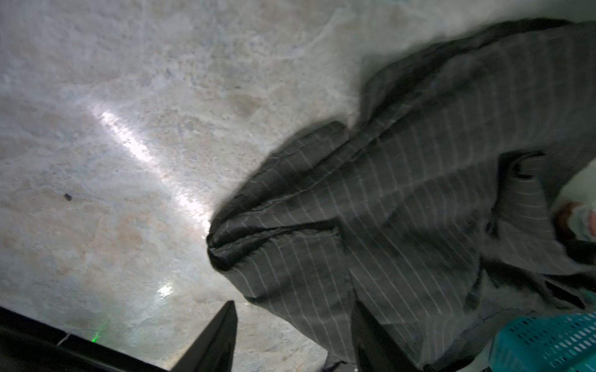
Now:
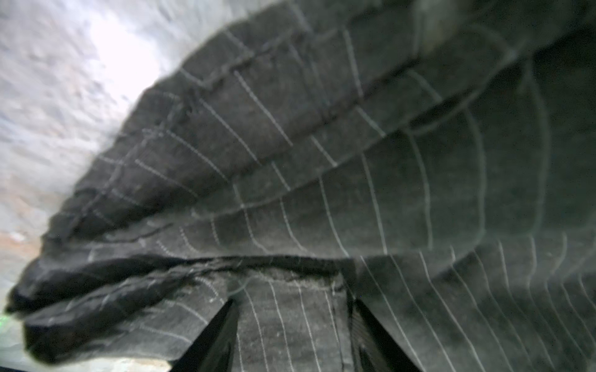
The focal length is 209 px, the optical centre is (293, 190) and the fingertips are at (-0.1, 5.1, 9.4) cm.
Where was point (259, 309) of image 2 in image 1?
[299, 255]
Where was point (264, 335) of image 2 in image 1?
[304, 270]
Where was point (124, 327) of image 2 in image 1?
[246, 259]
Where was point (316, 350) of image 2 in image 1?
[331, 270]
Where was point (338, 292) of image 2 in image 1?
[337, 236]
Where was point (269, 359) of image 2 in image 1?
[308, 282]
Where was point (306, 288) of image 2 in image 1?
[322, 236]
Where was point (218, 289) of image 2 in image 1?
[279, 244]
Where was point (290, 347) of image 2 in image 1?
[318, 272]
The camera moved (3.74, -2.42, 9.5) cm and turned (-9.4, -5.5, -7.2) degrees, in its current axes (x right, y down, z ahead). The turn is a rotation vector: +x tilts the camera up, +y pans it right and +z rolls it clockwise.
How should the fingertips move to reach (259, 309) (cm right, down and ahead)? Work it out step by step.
In image 1: (299, 255)
Lens distortion: small
Corrected for the turn = (299, 255) rotated by (9.4, 5.5, 7.2) degrees = (313, 221)
Shift in y = 221 - 309 = -88 px
Pixels from centre = 221 - 190 = 31 px
Depth = (focal length × move down - pixels from centre × move ahead) / shift = (209 × (-2.42) - 31 × 9.5) / (-88) = (-505.78 - 294.5) / (-88) = -800.28 / (-88) = 9.1 cm
Right of the camera ≈ -1.5 cm
Down from the camera ≈ 4.8 cm
Offset = (right, down, depth) - fingertips = (-1.5, 4.8, 9.1) - (-0.1, 5.1, 9.4) = (-1.4, -0.3, -0.3) cm
Between the fingers? yes
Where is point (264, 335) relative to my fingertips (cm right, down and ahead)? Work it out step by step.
In image 1: (304, 270)
Lens distortion: small
Corrected for the turn = (304, 270) rotated by (9.4, 5.5, 7.2) degrees = (316, 235)
Shift in y = 235 - 335 = -100 px
Pixels from centre = 235 - 190 = 45 px
Depth = (focal length × move down - pixels from centre × move ahead) / shift = (209 × (-2.42) - 45 × 9.5) / (-100) = (-505.78 - 427.5) / (-100) = -933.28 / (-100) = 9.3 cm
Right of the camera ≈ -1.3 cm
Down from the camera ≈ 6.1 cm
Offset = (right, down, depth) - fingertips = (-1.3, 6.1, 9.3) - (-0.1, 5.1, 9.4) = (-1.2, 1.0, -0.1) cm
Between the fingers? yes
